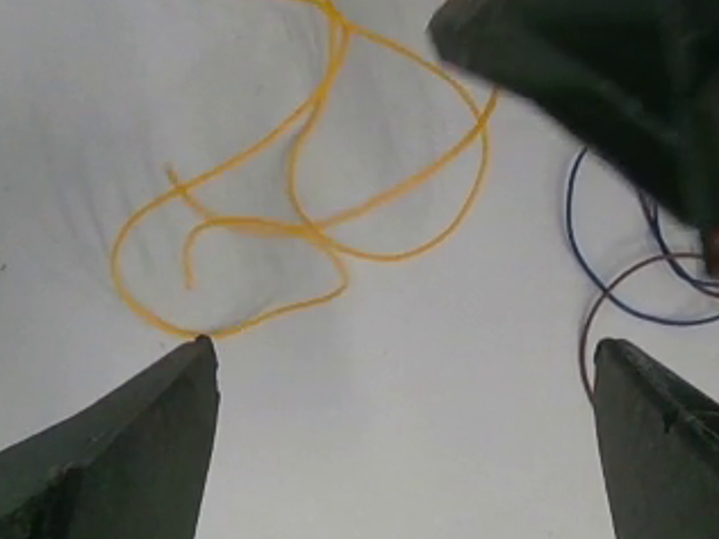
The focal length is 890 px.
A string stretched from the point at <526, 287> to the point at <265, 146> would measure 4 in.
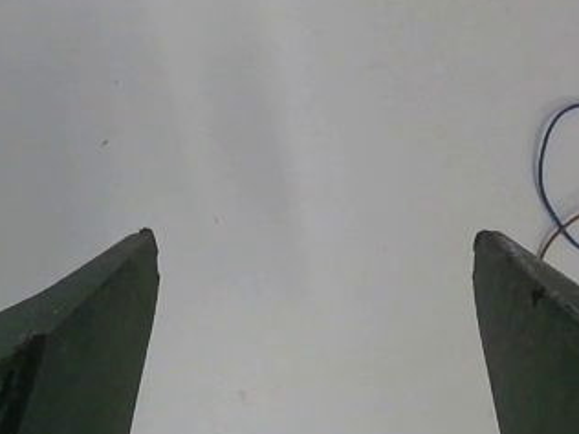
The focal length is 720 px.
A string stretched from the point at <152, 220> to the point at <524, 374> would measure 8 in.
